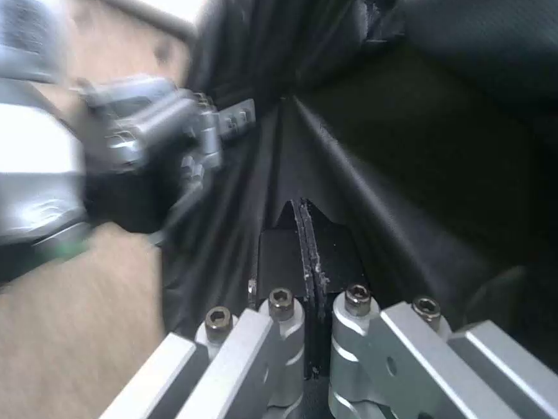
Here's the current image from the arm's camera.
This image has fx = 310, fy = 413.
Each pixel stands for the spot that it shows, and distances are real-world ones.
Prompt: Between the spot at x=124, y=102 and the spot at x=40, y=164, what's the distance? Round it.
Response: Looks like 8 cm.

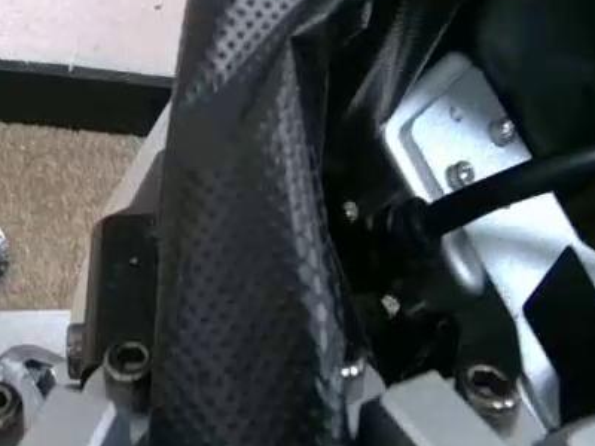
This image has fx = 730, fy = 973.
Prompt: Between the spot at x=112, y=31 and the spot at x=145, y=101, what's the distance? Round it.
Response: Looks like 7 cm.

